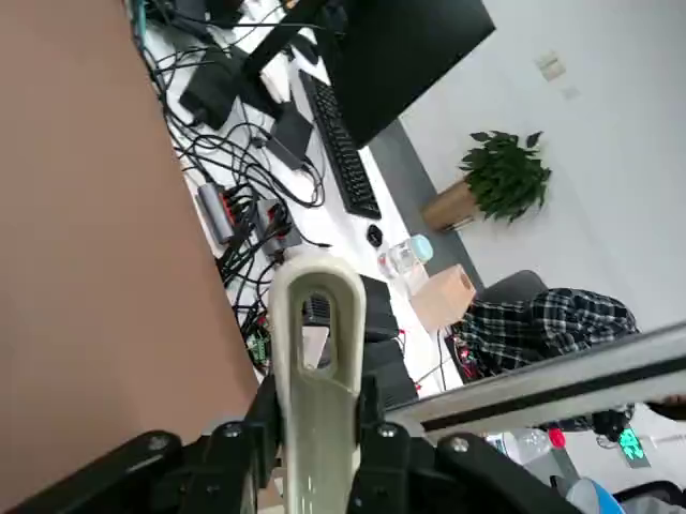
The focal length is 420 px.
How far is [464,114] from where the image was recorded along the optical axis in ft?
10.678

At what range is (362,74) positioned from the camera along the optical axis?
2.597 ft

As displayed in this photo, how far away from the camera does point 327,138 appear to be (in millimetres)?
1045

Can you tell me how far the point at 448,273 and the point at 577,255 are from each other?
7.676 feet

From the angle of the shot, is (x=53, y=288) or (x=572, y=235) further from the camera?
(x=572, y=235)

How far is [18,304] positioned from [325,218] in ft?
1.911

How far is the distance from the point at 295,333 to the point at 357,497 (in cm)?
6.2

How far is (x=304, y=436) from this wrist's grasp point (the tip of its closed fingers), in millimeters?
16

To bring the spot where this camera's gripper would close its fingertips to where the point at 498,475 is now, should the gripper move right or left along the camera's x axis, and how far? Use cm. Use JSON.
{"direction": "right", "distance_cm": 4.2}

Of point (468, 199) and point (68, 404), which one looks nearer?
point (68, 404)

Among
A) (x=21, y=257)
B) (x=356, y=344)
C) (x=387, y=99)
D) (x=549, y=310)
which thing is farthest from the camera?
(x=549, y=310)

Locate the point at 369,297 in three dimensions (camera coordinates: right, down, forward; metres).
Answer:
(0.046, 0.064, 0.783)

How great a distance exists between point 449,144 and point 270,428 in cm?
349.7

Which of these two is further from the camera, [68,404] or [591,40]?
[591,40]

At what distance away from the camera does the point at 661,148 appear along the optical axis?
261.1cm

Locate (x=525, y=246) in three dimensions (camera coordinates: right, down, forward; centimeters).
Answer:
(137.4, -12.2, 315.0)

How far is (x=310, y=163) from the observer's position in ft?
3.095

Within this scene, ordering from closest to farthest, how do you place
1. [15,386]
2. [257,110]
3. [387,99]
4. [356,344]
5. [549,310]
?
[356,344], [15,386], [387,99], [257,110], [549,310]

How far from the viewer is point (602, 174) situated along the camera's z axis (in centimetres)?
280.3

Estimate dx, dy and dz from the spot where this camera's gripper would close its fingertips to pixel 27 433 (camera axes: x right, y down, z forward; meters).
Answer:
(-0.273, 0.101, 0.210)

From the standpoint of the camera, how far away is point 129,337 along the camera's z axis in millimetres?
470

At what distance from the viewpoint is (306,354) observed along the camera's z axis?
61.6cm

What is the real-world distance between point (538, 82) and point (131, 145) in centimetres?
309.3

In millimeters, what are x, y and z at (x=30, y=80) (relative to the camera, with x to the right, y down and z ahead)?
(-394, -229, 517)

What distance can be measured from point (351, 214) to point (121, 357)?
24.80 inches

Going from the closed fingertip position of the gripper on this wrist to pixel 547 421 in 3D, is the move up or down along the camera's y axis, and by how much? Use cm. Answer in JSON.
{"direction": "down", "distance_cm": 7.6}

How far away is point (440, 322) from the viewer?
0.996 meters
